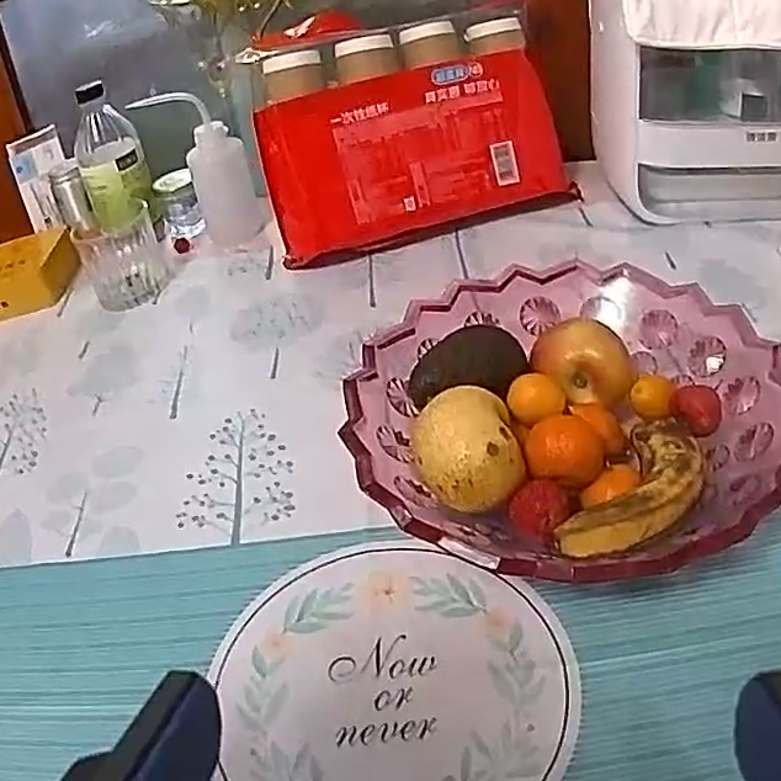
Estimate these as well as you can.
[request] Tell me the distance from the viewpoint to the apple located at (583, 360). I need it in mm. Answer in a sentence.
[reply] Measured from the camera, the apple located at (583, 360) is 462 mm away.
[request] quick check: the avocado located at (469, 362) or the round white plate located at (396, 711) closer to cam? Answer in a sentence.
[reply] When the avocado located at (469, 362) and the round white plate located at (396, 711) are compared by distance to the camera, the closer is the round white plate.
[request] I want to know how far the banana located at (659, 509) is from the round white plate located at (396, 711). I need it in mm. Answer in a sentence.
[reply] Going straight from the banana located at (659, 509) to the round white plate located at (396, 711) covers 174 mm.
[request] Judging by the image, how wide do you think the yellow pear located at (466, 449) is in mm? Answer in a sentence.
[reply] The true width of the yellow pear located at (466, 449) is 56 mm.
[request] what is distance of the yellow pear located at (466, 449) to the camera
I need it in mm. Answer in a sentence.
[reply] Looking through the camera, the yellow pear located at (466, 449) is about 396 mm away.
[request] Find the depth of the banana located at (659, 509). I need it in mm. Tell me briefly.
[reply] The depth of the banana located at (659, 509) is 388 mm.
